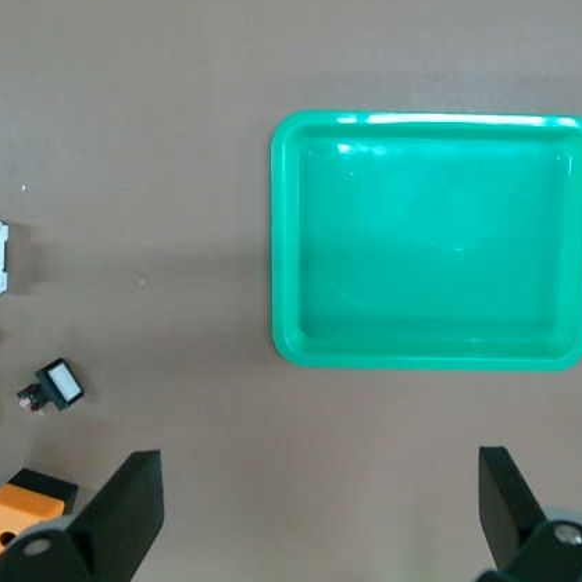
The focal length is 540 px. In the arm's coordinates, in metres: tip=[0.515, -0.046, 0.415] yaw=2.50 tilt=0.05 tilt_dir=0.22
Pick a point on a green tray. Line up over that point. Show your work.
Green tray: pixel (438, 235)
Spot straight below the gripper: (355, 256)
Gap right in the image ≈ 0.088 m
Gap up in the image ≈ 0.023 m
Image right, in the arm's axes = (cos(yaw), sin(yaw)) = (cos(2.50), sin(2.50)) = (-0.801, 0.598)
Image up, in the arm's axes = (-sin(yaw), cos(yaw)) = (-0.598, -0.801)
Move = gap right × image right + gap up × image up = 0.088 × (-0.801, 0.598) + 0.023 × (-0.598, -0.801) = (-0.084, 0.034) m
New position = tip + move = (0.515, -0.046) + (-0.084, 0.034) = (0.431, -0.012) m
Length of the move = √((-0.084)² + 0.034²) = 0.091 m
Lined up to begin with (within 0.02 m)? 0.091 ≥ 0.02, so no
